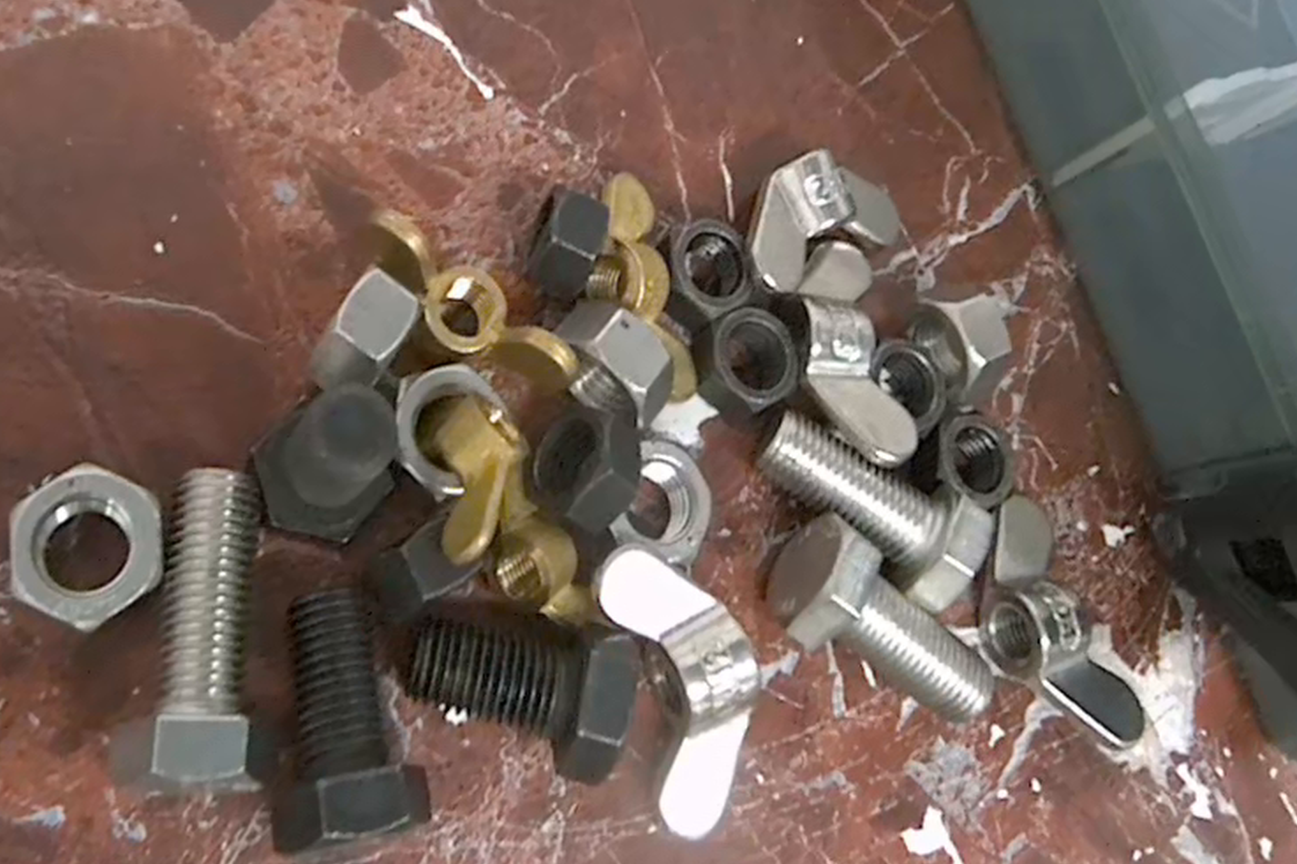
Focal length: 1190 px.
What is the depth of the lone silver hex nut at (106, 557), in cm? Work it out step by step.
Physical span ≈ 2.6 cm
Opposite edges: (14, 511), (157, 583)
Span in pixels = √((157 − 14)² + (583 − 511)²) = 160 px
Depth = focal length × physical span ÷ span in pixels = 1190 × 2.6 ÷ 160 = 19.3 cm
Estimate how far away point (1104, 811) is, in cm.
27.1
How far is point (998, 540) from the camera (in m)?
0.272
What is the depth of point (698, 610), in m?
0.233
